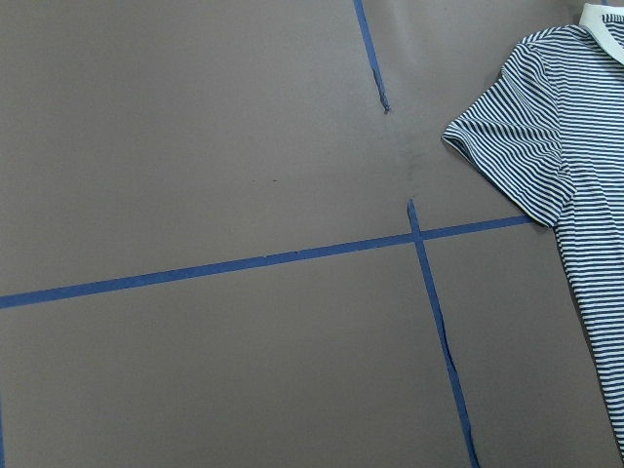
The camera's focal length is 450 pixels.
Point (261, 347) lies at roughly 0.421 m from the camera.
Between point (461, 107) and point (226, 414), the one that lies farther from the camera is point (461, 107).
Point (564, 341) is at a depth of 0.502 m.
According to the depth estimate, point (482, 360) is 0.473 m from the camera.
